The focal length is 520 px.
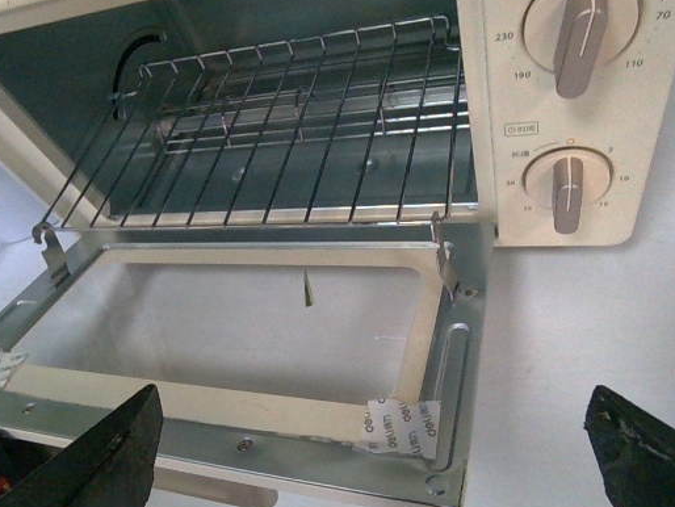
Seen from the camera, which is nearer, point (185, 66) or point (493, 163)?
point (493, 163)

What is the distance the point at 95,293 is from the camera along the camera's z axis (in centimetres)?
36.0

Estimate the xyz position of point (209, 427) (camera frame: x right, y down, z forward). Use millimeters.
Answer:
(-56, 76, 222)

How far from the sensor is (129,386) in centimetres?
25.5

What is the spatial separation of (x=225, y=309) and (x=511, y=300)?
183mm

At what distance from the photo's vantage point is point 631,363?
25.9 centimetres

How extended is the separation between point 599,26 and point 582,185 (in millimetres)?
78

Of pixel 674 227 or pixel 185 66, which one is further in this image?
pixel 185 66

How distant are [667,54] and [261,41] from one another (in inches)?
13.04

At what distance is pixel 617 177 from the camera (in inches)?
9.12

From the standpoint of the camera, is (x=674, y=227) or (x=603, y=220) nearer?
(x=603, y=220)

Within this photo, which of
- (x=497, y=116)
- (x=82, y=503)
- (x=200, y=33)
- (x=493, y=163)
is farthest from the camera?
(x=200, y=33)

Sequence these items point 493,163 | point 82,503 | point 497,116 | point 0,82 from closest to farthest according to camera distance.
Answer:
point 82,503
point 497,116
point 493,163
point 0,82

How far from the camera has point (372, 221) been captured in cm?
29.7

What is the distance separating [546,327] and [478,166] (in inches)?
3.91

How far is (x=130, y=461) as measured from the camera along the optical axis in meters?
0.083

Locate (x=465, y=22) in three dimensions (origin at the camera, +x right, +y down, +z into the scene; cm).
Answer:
(4.5, -8.2, 19.1)

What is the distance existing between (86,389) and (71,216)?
154 millimetres

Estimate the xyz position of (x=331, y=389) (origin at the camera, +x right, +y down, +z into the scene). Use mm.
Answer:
(-3, 77, 294)

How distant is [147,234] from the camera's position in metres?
0.359

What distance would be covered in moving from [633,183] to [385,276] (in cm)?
14.7

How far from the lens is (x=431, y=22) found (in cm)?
38.6

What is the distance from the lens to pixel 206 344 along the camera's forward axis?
338 millimetres
